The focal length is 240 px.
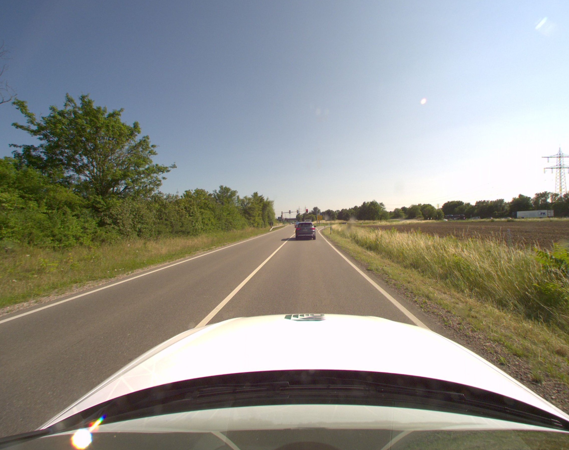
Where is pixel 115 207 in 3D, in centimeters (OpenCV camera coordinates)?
(-875, -93, 1337)

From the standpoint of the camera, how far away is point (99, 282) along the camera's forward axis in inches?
286

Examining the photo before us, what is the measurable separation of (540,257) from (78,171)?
20.4 meters

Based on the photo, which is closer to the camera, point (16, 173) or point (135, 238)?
point (16, 173)

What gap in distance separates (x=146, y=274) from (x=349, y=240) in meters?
15.3

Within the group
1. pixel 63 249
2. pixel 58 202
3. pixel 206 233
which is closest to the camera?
pixel 63 249

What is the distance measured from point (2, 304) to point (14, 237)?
15.7ft

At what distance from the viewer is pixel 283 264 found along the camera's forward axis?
9.08 meters

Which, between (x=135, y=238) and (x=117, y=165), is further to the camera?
(x=135, y=238)

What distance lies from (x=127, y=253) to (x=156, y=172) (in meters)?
5.94

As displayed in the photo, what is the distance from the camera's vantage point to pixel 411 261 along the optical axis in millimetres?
8763

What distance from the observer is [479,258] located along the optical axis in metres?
6.25

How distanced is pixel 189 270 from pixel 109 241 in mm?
5810

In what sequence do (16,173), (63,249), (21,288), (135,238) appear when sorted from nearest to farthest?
1. (21,288)
2. (63,249)
3. (16,173)
4. (135,238)

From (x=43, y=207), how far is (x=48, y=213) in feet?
6.58

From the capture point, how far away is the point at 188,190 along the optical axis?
23.7 m

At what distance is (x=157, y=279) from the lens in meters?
7.12

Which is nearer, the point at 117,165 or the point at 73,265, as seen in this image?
the point at 73,265

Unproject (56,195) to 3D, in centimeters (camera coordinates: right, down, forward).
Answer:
(-968, -124, 1114)

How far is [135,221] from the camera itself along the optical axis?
14053 mm

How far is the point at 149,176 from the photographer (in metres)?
14.7

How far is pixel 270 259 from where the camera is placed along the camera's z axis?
33.1 feet

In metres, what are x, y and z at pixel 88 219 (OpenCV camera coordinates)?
(-8.54, -0.25, 11.33)
